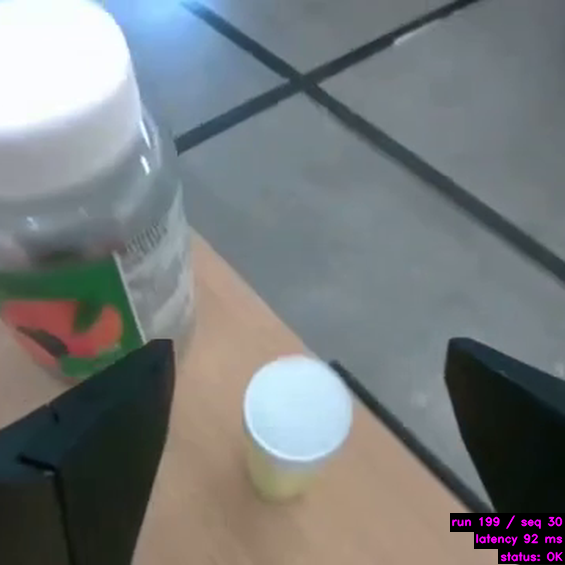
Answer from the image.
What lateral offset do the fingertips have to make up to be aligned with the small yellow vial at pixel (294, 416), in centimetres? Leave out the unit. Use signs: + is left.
0.6
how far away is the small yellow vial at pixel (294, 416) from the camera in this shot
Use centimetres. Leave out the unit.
12.1
